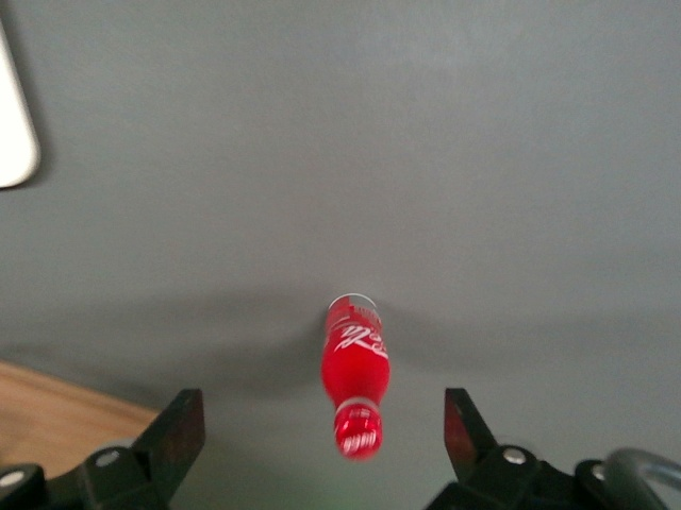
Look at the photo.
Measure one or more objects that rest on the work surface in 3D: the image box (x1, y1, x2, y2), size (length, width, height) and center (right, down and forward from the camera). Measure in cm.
- red soda bottle: [321, 294, 389, 460], [4.4, 3.6, 19.4], [0.9, 7.3, 31.5] cm

